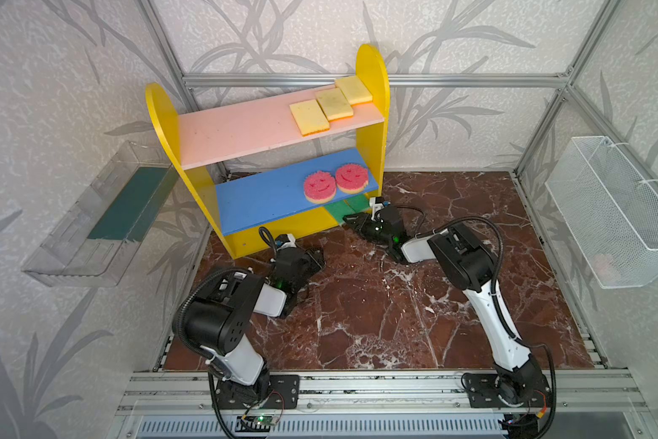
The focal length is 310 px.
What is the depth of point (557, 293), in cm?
91.9
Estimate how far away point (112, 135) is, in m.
0.724
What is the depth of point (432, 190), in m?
1.180
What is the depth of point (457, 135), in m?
1.168
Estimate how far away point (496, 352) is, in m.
0.670
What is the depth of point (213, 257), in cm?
99.6
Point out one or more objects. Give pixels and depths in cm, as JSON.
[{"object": "aluminium enclosure frame", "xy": [545, 78], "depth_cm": 96.9}, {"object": "aluminium base rail", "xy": [434, 392], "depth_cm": 76.6}, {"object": "dark green scouring pad", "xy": [127, 225], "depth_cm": 61.1}, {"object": "green circuit board", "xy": [243, 423], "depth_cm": 72.0}]
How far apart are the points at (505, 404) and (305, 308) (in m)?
0.547
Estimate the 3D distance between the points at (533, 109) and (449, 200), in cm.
42.1
